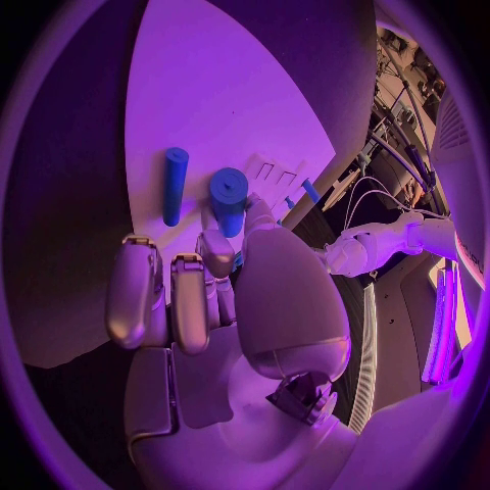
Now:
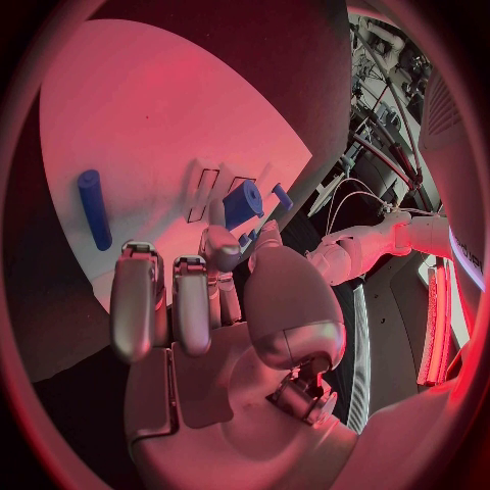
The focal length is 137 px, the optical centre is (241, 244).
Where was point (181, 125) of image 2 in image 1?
[253, 123]
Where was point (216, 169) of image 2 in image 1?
[272, 164]
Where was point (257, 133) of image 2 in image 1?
[301, 135]
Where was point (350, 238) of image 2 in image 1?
[367, 233]
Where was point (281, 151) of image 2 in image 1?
[313, 150]
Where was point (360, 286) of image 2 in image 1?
[371, 285]
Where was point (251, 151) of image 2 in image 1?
[294, 150]
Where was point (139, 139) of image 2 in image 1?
[221, 128]
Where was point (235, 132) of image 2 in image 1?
[286, 133]
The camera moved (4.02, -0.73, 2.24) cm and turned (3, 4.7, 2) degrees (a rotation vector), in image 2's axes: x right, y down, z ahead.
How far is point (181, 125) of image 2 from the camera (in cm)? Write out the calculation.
Match in image 1: (253, 123)
Lens distortion: too large to triangulate
Depth ≈ 7.5 cm
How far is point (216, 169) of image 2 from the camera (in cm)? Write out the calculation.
Match in image 1: (272, 164)
Lens distortion: too large to triangulate
Depth ≈ 11.2 cm
